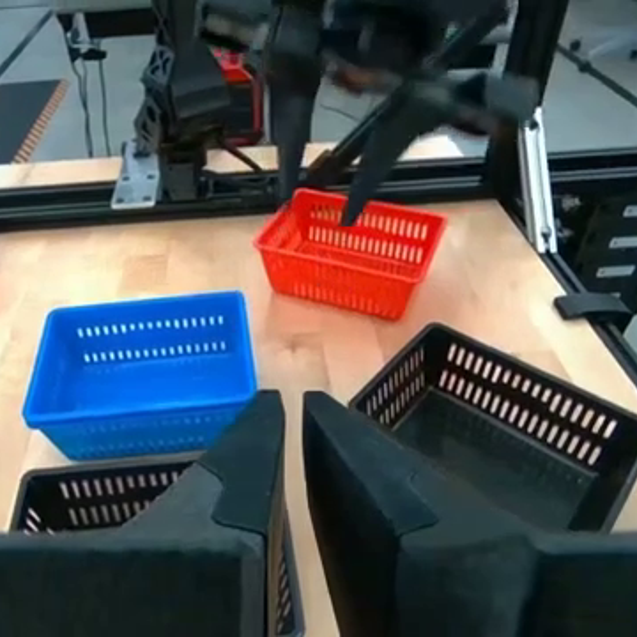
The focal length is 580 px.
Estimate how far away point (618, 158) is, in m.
0.68
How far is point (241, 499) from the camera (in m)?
0.07
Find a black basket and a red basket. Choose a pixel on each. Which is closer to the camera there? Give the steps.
Black basket: pixel (521, 434), depth ≈ 40.5 cm
Red basket: pixel (328, 275), depth ≈ 49.9 cm
Comparison: 40.5 < 49.9
Closer to the camera: black basket
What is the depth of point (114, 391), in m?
0.46
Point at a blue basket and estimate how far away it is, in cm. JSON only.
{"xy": [142, 377], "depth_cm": 46.8}
